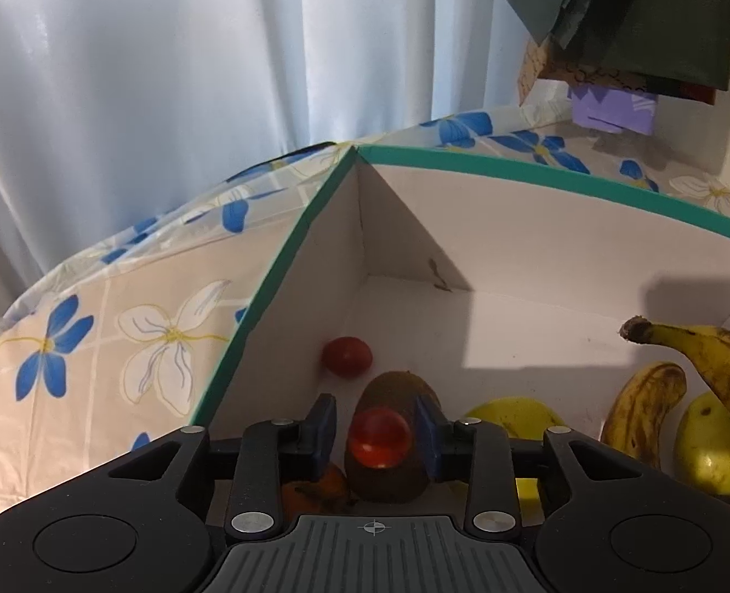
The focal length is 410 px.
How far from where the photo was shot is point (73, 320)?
0.983 feet

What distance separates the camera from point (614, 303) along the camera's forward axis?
0.24 metres

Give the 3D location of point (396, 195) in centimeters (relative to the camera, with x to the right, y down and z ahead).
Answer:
(1.9, -6.0, 23.8)

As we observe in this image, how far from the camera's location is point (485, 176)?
211 mm

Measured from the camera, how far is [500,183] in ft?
0.69

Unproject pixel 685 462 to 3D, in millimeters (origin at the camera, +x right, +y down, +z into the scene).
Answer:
(175, 90, 159)

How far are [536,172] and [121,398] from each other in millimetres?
302

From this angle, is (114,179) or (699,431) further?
(114,179)

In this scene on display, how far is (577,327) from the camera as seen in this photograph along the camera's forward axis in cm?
25.3

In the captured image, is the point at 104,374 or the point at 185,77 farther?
the point at 185,77

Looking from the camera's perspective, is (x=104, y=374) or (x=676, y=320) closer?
(x=676, y=320)

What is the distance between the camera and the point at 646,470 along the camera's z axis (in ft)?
0.21

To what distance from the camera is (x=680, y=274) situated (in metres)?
0.20

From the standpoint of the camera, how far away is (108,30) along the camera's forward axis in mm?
253

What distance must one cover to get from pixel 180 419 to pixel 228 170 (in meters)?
0.29

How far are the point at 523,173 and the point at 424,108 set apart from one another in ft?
1.01

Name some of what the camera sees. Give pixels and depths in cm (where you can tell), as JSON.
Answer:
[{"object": "blue-and-white flowered cloth", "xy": [98, 337], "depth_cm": 28.5}, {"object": "yellow fruit", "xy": [517, 417], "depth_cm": 16.4}, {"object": "yellow-green fruit", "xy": [714, 452]}, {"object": "spotted banana", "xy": [646, 414], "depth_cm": 17.5}, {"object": "small red cherry tomato", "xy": [378, 439], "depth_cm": 14.1}, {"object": "brown kiwi", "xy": [391, 474]}]

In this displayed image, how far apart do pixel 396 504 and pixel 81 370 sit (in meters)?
0.26
